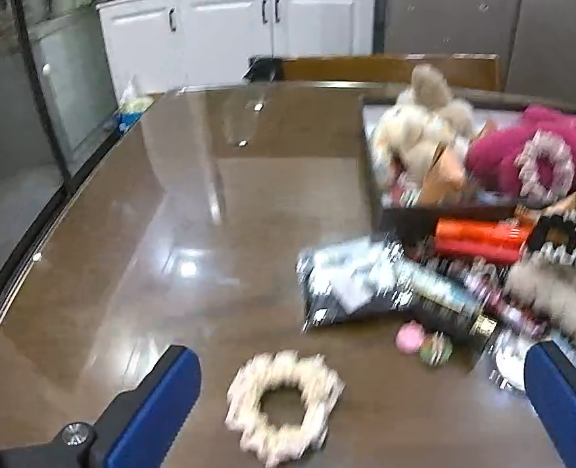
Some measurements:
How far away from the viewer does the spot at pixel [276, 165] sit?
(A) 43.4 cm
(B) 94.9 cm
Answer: A
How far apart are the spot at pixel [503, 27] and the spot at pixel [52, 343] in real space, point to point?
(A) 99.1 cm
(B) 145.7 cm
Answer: B
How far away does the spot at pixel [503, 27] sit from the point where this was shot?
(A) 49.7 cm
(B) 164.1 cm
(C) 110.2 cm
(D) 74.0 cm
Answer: C
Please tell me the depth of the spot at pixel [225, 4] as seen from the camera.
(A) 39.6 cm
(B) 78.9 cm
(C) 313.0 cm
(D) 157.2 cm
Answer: D
